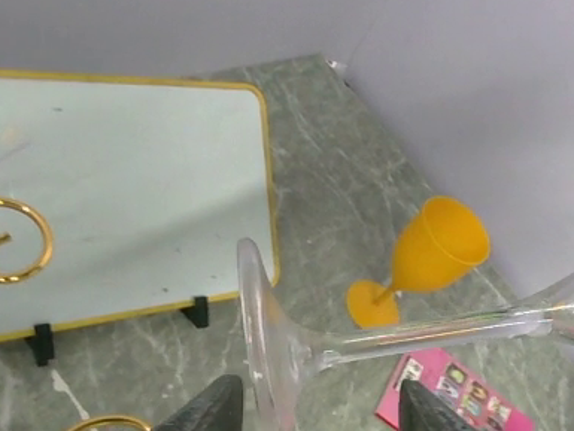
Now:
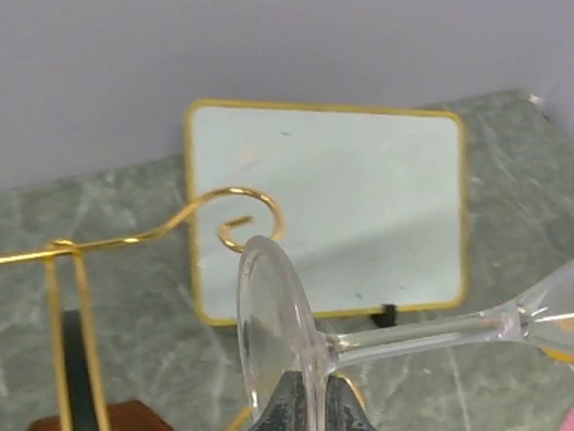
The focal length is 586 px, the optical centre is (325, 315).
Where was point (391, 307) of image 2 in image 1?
[202, 299]
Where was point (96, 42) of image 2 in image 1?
out of view
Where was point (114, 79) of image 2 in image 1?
out of view
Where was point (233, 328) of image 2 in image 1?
[14, 343]
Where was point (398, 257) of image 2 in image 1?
[206, 244]
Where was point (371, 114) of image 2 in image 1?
[162, 86]
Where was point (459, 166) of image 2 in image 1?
[263, 142]
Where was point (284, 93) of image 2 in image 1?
[55, 56]
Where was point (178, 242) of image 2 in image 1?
out of view
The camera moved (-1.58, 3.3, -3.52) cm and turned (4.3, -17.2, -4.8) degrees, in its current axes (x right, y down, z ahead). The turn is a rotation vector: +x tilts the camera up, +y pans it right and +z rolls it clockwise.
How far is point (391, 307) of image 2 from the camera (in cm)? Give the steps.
Match in image 1: (202, 299)
Lens distortion: small
Without the rotation = (202, 299) rotated by (-4.3, 17.2, 4.8) degrees = (380, 340)
Parallax in y = 340 - 307 = 33 px
Pixels from centre = 340 - 315 = 25 px
Depth = (focal length × move down - pixels from centre × move ahead) / parallax = (586 × 3.3 - 25 × (-3.52)) / 33 = (1933.8 - (-88)) / 33 = 2021.8 / 33 = 61.3 cm
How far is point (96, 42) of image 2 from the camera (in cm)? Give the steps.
Match in image 1: out of view, so can't triangulate
Depth ≈ 51.7 cm
